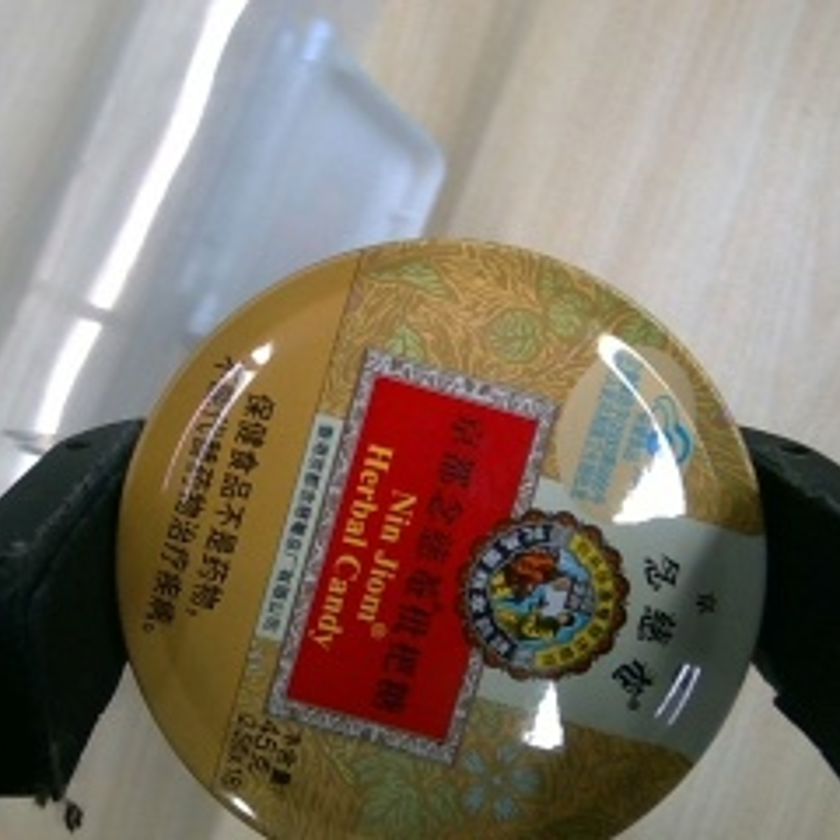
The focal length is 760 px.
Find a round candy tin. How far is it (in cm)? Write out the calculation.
Pixel: (442, 544)
Opposite edges: (120, 539), (761, 539)
Size in pixels = 761 − 120 = 641 px
Actual size ≈ 6.7 cm
Distance = focal length × actual size / size in pixels = 760 × 6.7 / 641 = 7.9 cm
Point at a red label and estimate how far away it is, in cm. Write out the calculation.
Pixel: (442, 453)
Opposite edges: (366, 717), (457, 397)
Size in pixels = √((457 − 366)² + (717 − 397)²) = 333 px
Actual size ≈ 3.4 cm
Distance = focal length × actual size / size in pixels = 760 × 3.4 / 333 = 7.8 cm
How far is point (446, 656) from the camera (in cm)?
7.8
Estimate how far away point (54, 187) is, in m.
0.238
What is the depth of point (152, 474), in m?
0.080
